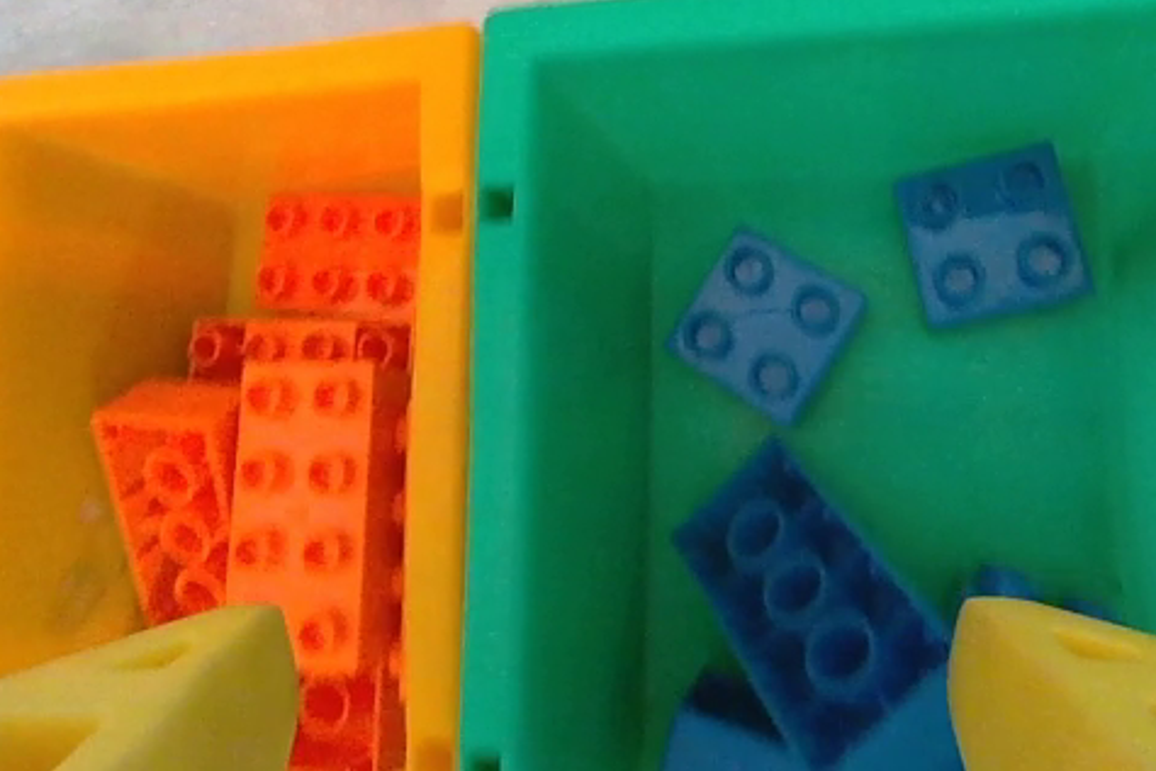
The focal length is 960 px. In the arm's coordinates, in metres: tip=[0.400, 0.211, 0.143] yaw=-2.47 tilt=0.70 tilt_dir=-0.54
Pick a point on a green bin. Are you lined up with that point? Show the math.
Green bin: pixel (543, 193)
Spot straight below the gripper: (760, 565)
Offset right in the image ≈ -0.027 m
Offset up in the image ≈ 0.064 m
Image right, in the arm's axes = (cos(yaw), sin(yaw)) = (cos(-2.47), sin(-2.47)) = (-0.783, -0.622)
Image up, in the arm's axes = (-sin(yaw), cos(yaw)) = (0.622, -0.783)
Move = offset right * image right + offset up * image up = -0.027 * (-0.783, -0.622) + 0.064 * (0.622, -0.783) = (0.061, -0.033) m
Goal = tip + move = (0.400, 0.211) + (0.061, -0.033) = (0.461, 0.178) m
Length of the move = sqrt(0.061^2 + (-0.033)^2) = 0.069 m
Lined up (within 0.02 m)? 0.069 >= 0.02, so no
